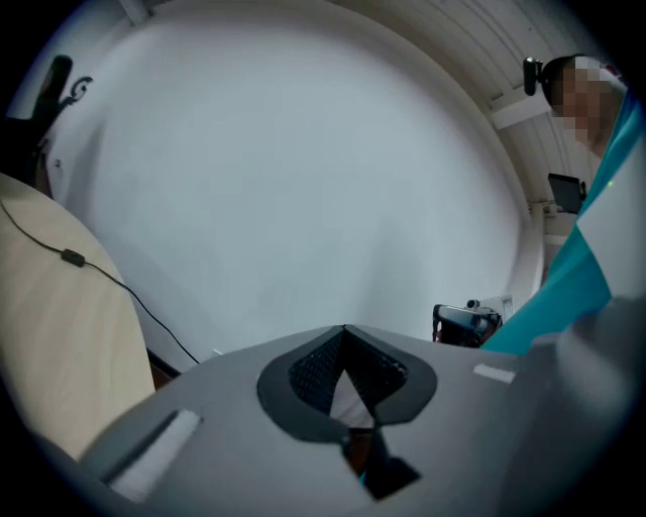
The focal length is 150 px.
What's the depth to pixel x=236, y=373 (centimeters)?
Looks like 4.9 centimeters.
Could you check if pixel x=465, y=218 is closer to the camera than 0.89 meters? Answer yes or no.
yes
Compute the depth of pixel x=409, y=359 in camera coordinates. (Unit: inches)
Looks like 2.3 inches.
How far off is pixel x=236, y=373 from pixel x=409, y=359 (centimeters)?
approx 7.7 centimeters
